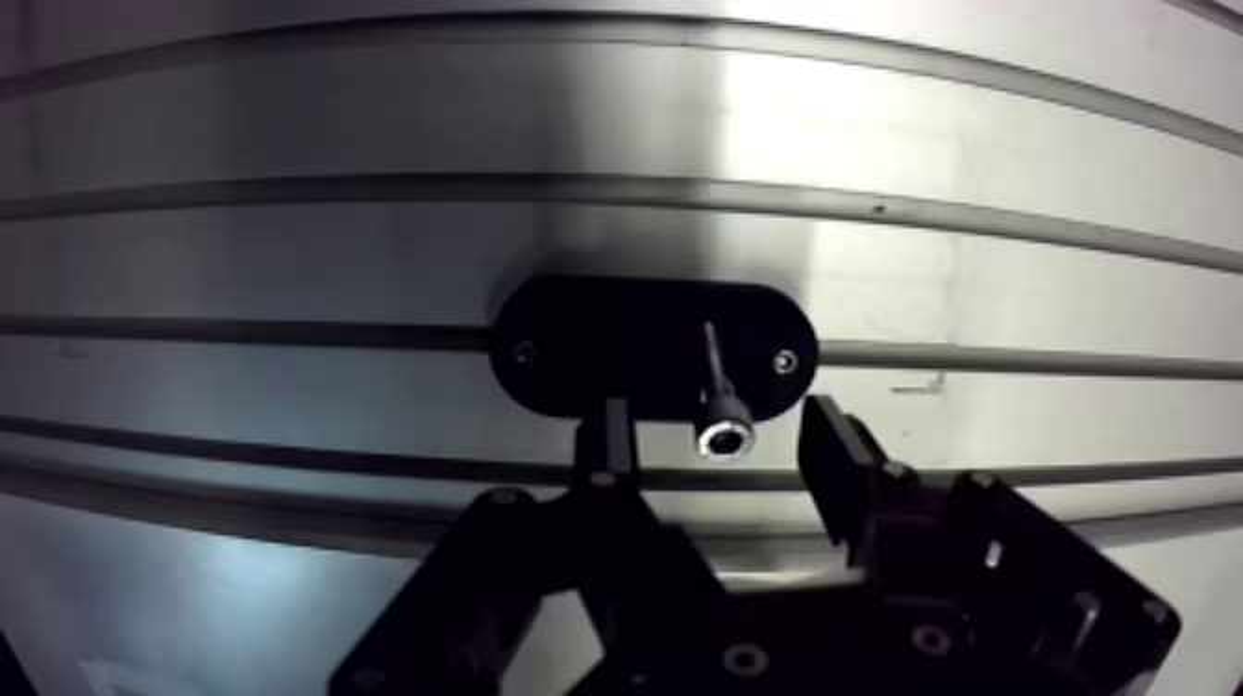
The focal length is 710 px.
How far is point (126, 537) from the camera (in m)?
0.254
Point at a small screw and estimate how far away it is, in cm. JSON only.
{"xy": [526, 348], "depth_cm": 21.8}
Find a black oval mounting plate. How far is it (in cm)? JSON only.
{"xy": [611, 352], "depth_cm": 21.8}
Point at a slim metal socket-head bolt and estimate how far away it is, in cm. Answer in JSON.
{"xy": [716, 380], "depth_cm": 19.7}
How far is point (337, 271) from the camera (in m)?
0.222
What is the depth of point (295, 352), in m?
0.233
